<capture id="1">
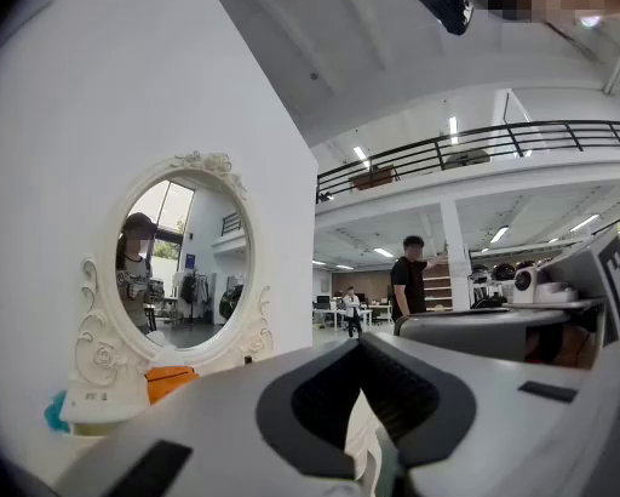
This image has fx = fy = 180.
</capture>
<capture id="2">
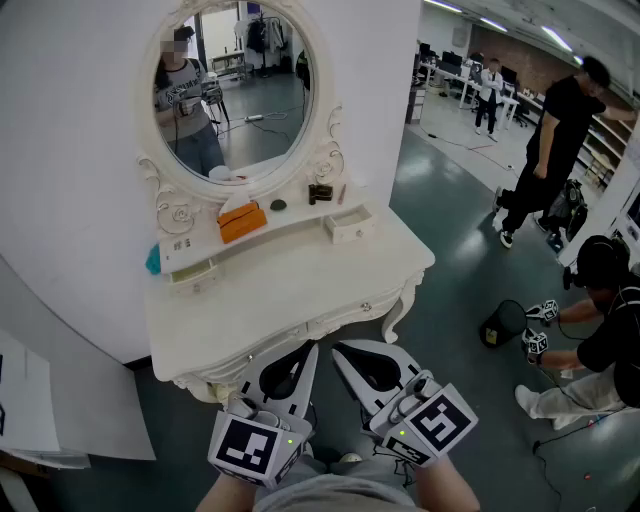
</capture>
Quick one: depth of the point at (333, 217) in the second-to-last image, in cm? 328 cm
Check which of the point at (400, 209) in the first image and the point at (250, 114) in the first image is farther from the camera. the point at (400, 209) in the first image
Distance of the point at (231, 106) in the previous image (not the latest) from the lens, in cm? 69 cm
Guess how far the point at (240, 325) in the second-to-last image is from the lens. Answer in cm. 63 cm
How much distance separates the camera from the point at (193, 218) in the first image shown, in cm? 61 cm
